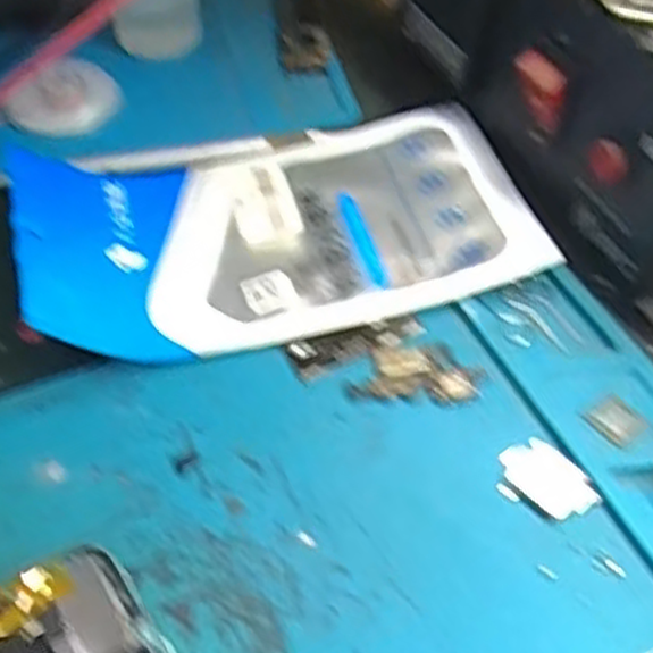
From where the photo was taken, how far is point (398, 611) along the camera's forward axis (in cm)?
23.1

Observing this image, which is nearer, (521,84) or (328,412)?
(328,412)

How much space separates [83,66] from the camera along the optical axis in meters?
0.353

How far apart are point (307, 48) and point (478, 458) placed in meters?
0.194

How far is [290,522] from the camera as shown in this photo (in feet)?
0.808

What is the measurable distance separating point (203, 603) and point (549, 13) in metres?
0.200

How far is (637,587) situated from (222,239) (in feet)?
0.550

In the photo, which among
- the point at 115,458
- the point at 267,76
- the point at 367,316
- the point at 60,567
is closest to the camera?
the point at 60,567

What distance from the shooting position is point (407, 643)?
0.742ft

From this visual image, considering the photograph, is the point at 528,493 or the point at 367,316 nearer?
the point at 528,493

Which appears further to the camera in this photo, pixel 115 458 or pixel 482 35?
pixel 482 35

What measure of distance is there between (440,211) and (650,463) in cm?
11.1

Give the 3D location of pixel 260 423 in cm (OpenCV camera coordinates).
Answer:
(-1.9, 2.8, 26.4)

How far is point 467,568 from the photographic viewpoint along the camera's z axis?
238 millimetres

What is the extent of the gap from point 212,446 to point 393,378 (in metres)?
0.058

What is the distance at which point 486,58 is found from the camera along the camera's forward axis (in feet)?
1.029

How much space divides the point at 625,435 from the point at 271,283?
118 millimetres

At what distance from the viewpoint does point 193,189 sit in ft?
1.061

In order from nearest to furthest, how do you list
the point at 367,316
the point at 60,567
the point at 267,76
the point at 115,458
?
the point at 60,567 < the point at 115,458 < the point at 367,316 < the point at 267,76

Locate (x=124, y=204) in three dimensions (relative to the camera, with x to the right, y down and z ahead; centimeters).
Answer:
(-7.1, -4.3, 31.6)

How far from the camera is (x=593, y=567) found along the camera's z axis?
0.782ft

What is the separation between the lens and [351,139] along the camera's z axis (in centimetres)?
34.3

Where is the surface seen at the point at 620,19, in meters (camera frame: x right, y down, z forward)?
(0.078, -0.082, 0.246)
